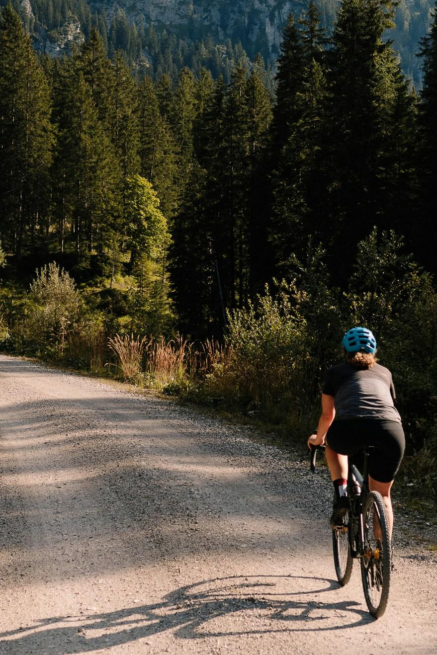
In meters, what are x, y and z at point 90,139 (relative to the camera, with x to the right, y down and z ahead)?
(-11.68, -17.23, 64.05)

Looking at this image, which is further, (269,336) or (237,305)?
(237,305)

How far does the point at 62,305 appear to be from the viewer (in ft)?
76.9

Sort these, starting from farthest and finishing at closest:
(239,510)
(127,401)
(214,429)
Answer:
1. (127,401)
2. (214,429)
3. (239,510)

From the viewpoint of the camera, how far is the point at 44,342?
72.5ft

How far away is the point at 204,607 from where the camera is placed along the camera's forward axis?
5410 mm

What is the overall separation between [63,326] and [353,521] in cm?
1710

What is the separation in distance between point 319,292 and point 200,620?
7.86 meters

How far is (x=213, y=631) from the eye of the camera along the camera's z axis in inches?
198

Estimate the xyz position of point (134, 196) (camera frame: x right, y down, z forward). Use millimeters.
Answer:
(-6971, -11026, 58892)

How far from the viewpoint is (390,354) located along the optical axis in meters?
10.7

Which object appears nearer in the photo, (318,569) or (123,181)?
(318,569)

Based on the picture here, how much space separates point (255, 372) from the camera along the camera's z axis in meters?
13.2

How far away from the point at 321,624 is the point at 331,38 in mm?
30432

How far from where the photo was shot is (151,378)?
15.8 m

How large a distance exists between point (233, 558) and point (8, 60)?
213ft

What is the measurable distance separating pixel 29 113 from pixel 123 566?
207ft

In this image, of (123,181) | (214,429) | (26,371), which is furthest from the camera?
(123,181)

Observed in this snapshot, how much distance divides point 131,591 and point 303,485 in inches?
128

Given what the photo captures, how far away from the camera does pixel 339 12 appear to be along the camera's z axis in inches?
1240

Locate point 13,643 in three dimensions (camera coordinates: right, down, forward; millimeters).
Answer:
(-1366, 2086, 5036)

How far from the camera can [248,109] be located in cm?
4153

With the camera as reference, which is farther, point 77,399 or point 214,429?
point 77,399
